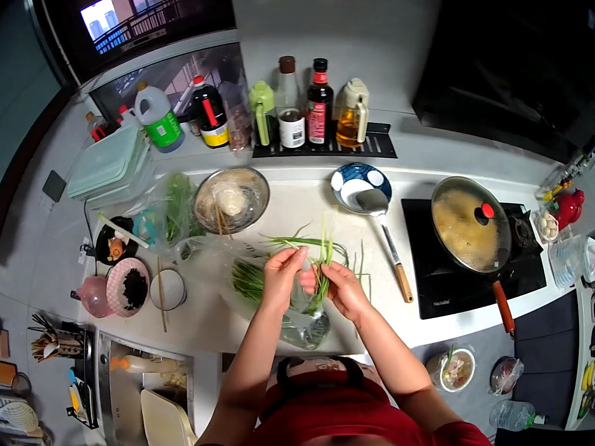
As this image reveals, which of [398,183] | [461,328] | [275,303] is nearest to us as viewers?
[275,303]

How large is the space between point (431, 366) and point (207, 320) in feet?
4.24

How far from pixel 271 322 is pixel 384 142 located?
0.57m

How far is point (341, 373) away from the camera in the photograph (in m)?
0.43

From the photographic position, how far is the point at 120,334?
580 millimetres

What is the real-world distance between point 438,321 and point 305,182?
0.66 m

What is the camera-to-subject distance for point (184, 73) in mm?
5728

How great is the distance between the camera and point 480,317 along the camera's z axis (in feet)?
1.90

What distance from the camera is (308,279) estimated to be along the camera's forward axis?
42.5 cm

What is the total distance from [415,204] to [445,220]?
0.17 m

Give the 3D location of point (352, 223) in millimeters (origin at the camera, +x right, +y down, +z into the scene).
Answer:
(187, 1, 787)

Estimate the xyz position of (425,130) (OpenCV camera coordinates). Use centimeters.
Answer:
(48.8, -35.5, 76.0)

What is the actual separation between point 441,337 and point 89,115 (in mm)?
1479

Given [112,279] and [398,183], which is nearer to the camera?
[112,279]

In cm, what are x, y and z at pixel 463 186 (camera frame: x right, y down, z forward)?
(57.4, -12.7, 66.9)

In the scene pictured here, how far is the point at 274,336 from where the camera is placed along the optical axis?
0.37 meters

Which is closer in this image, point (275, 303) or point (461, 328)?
point (275, 303)

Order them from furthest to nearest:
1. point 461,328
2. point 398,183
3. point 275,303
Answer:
1. point 398,183
2. point 461,328
3. point 275,303

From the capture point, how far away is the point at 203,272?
2.125 ft

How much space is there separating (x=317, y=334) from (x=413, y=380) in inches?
10.97

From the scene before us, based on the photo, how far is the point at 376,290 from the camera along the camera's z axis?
67.0cm

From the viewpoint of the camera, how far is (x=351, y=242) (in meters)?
0.75
